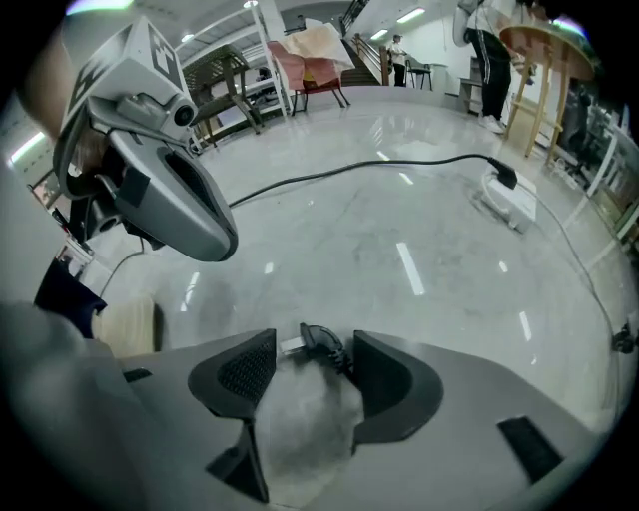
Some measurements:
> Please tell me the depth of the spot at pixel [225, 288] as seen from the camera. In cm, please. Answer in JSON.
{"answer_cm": 15.2}
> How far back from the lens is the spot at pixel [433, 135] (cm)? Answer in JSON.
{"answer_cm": 35.1}
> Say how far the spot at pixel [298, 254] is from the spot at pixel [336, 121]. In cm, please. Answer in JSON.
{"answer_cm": 84.9}
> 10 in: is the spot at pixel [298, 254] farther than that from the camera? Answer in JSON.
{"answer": false}
